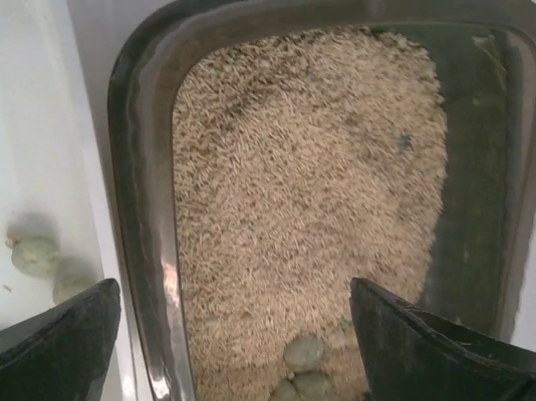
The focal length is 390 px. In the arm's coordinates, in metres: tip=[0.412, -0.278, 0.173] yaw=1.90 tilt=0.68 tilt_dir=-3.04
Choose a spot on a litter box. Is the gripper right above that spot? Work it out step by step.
Litter box: pixel (490, 47)
Going straight down, the gripper lands at: (204, 231)
Offset right in the image ≈ 0.181 m
Offset up in the image ≈ 0.117 m
Image right, in the arm's axes = (cos(yaw), sin(yaw)) = (cos(1.90), sin(1.90)) = (-0.323, 0.946)
Image up, in the arm's axes = (-sin(yaw), cos(yaw)) = (-0.946, -0.323)
Move = offset right × image right + offset up × image up = 0.181 × (-0.323, 0.946) + 0.117 × (-0.946, -0.323) = (-0.169, 0.133) m
New position = tip + move = (0.412, -0.278) + (-0.169, 0.133) = (0.243, -0.145) m
Distance to move = √((-0.169)² + 0.133²) = 0.215 m
Lined up (within 0.02 m)? 0.215 ≥ 0.02, so no
